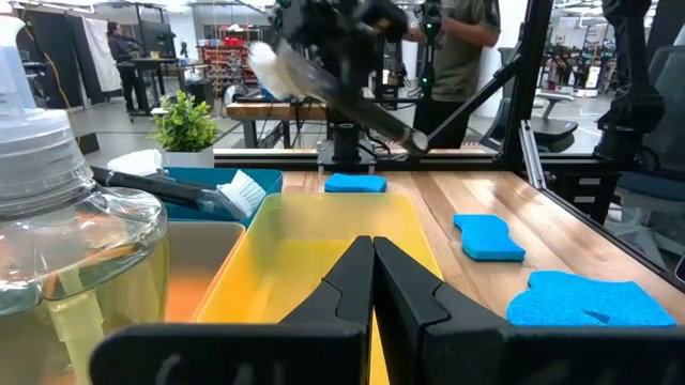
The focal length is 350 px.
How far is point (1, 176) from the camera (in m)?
0.18
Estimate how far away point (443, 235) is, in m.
0.51
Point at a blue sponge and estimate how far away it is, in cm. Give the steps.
Position in the image: (569, 299)
Edge pixels: (515, 298), (651, 298)
Apparent span = 651 - 515 = 136 px
Actual span ≈ 14.4 cm
Distance = focal length × actual span / apparent span = 350 × 14.4 / 136 = 37.1 cm
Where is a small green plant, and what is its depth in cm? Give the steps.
Position in the image: (186, 134)
Edge pixels: (174, 151), (195, 107)
Apparent span = √((195 - 174)² + (151 - 107)²) = 49 px
Actual span ≈ 10.0 cm
Distance = focal length × actual span / apparent span = 350 × 10.0 / 49 = 71.4 cm
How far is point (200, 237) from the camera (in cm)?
41.7
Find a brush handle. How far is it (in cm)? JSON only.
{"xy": [179, 194], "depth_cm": 50.1}
